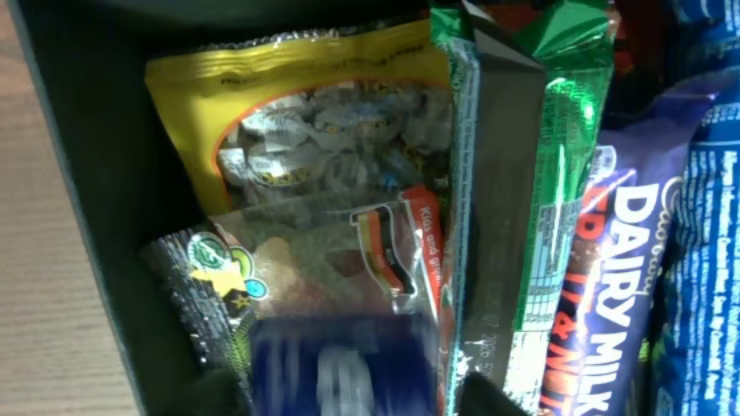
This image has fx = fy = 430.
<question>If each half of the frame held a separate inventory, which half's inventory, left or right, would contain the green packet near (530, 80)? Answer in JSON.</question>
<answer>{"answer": "right"}</answer>
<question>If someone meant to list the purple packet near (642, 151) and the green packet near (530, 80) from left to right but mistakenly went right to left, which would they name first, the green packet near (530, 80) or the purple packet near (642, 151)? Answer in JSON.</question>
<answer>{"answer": "the purple packet"}</answer>
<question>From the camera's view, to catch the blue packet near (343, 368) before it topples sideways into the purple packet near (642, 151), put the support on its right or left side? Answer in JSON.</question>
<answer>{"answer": "right"}</answer>
